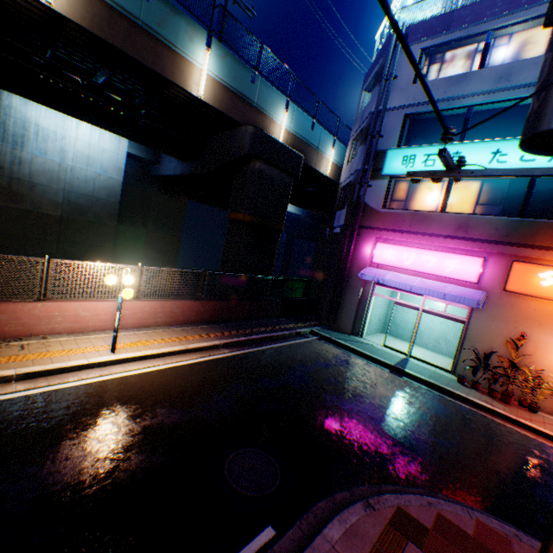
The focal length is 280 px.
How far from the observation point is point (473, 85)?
11.7m

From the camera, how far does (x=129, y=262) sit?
21.8m

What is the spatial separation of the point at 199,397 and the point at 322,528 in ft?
12.7

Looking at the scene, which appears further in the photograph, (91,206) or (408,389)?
(91,206)

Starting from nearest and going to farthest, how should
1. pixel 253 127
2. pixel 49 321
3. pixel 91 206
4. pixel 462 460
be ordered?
pixel 462 460 < pixel 49 321 < pixel 253 127 < pixel 91 206

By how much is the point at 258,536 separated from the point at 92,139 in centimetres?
2045

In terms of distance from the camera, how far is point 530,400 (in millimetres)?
9875

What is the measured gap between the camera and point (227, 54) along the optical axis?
12258 mm

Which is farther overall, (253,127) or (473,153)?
(253,127)

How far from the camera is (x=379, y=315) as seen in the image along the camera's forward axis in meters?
16.3

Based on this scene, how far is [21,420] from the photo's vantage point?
5.08m

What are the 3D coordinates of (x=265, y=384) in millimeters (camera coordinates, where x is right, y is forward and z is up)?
(-320, 8195, -3214)

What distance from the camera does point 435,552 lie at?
158 inches

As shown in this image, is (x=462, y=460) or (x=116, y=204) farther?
(x=116, y=204)

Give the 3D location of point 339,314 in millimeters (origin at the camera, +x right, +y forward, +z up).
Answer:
(3453, 15242, -2120)

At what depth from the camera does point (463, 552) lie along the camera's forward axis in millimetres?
4098

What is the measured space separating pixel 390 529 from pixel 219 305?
9.35m

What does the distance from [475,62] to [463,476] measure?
51.9 ft

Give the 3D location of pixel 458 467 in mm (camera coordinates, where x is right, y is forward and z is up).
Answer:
(4145, 6301, -4361)

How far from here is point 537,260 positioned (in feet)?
33.7

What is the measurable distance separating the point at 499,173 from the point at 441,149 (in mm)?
749

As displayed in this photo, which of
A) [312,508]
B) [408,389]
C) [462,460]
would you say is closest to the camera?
[312,508]

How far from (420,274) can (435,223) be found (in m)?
2.42
